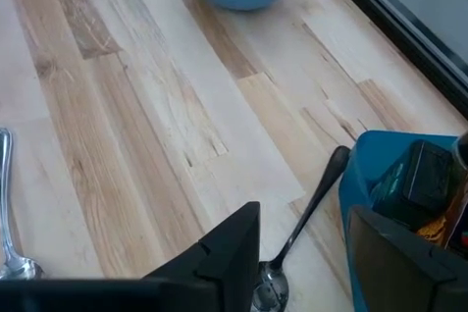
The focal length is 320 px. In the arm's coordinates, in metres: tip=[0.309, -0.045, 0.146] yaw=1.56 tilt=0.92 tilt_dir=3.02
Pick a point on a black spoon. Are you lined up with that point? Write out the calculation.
Black spoon: at (270, 298)
Where the gripper would land if lowered vertically: (262, 291)
Error right in the picture: about 0.007 m
Error up in the picture: about -0.005 m
Picture right, in the arm's axes = (cos(yaw), sin(yaw)) = (cos(1.56), sin(1.56)) = (0.011, 1.000)
Picture up, in the arm's axes = (-sin(yaw), cos(yaw)) = (-1.000, 0.011)
Move = error right * picture right + error up * picture up = 0.007 * (0.011, 1.000) + (-0.005) * (-1.000, 0.011) = (0.005, 0.007) m
Goal = tip + move = (0.309, -0.045) + (0.005, 0.007) = (0.314, -0.038) m
Distance to move = sqrt(0.005^2 + 0.007^2) = 0.009 m
Lined up (within 0.02 m)? 0.009 < 0.02, so yes
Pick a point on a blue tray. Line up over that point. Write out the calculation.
Blue tray: at (379, 147)
Where the gripper would land if lowered vertically: (262, 291)
Error right in the picture: about 0.092 m
Error up in the picture: about 0.110 m
Picture right, in the arm's axes = (cos(yaw), sin(yaw)) = (cos(1.56), sin(1.56)) = (0.011, 1.000)
Picture up, in the arm's axes = (-sin(yaw), cos(yaw)) = (-1.000, 0.011)
Move = error right * picture right + error up * picture up = 0.092 * (0.011, 1.000) + 0.110 * (-1.000, 0.011) = (-0.109, 0.093) m
Goal = tip + move = (0.309, -0.045) + (-0.109, 0.093) = (0.200, 0.048) m
Distance to move = sqrt((-0.109)^2 + 0.093^2) = 0.143 m
Lined up before moving (within 0.02 m)? 0.143 >= 0.02, so no
